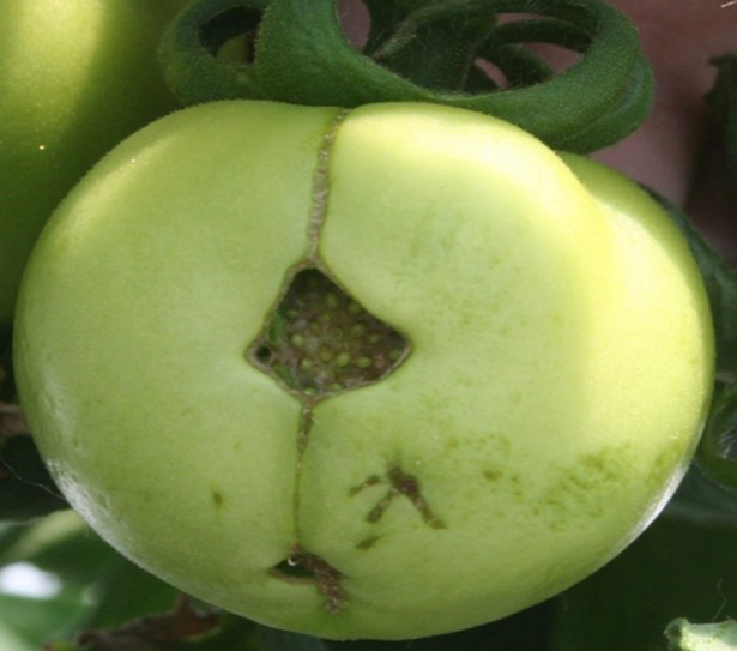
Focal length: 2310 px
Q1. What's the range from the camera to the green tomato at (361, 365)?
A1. Maybe 24.5 cm.

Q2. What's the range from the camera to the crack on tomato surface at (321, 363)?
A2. Maybe 24.7 cm.

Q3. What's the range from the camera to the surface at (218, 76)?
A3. Maybe 27.6 cm.

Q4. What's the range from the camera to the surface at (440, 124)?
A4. Maybe 25.2 cm.

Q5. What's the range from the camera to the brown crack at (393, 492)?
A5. Maybe 24.2 cm.

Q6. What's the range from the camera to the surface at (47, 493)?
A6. Maybe 32.5 cm.

